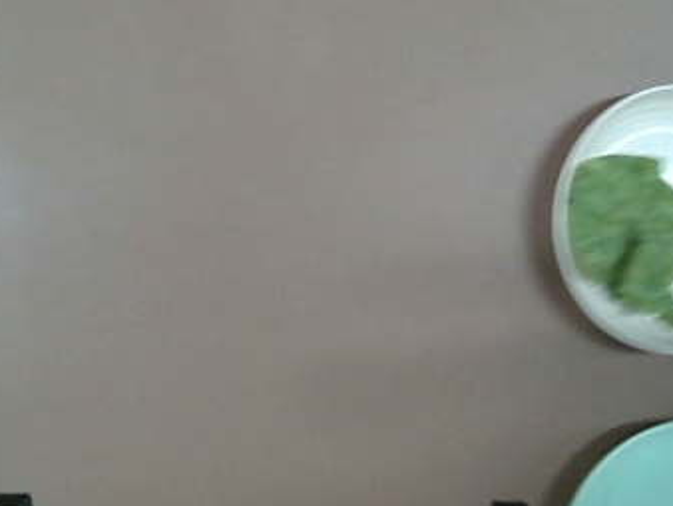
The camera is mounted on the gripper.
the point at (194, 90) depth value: 21.2 inches.
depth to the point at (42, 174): 20.5 inches.
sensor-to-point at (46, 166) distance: 20.6 inches.
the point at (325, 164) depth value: 21.9 inches.
